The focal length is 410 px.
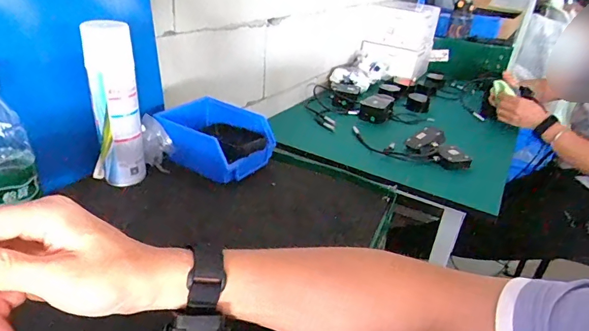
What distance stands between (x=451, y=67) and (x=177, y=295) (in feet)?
4.856

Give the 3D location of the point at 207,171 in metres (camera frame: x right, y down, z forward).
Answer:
(-0.116, 0.008, 0.544)

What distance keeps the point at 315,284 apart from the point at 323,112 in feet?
2.743

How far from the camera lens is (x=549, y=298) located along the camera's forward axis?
30.0cm

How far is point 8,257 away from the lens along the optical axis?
230 mm

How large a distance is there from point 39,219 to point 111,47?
271mm

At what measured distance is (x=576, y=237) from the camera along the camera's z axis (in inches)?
45.49

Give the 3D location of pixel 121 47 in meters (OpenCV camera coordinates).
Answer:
(-0.198, -0.135, 0.464)

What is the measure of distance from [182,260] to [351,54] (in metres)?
1.276

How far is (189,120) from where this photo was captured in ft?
2.006

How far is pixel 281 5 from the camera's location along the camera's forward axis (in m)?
1.061

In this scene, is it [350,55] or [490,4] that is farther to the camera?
[490,4]

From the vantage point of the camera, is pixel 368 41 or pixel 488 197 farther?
pixel 368 41

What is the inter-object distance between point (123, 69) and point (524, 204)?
112.9 centimetres

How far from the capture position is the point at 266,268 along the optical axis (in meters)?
0.315

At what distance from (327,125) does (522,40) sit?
2.061 meters

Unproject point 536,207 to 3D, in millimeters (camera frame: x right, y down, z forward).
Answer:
(696, 122, 1166)

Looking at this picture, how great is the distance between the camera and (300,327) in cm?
31.3

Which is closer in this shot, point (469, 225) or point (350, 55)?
point (469, 225)

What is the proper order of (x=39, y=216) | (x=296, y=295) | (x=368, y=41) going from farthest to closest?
(x=368, y=41) > (x=296, y=295) > (x=39, y=216)

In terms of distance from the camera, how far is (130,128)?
502 millimetres

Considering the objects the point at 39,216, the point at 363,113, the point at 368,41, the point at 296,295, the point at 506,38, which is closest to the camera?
the point at 39,216

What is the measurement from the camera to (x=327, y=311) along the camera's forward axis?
316 mm
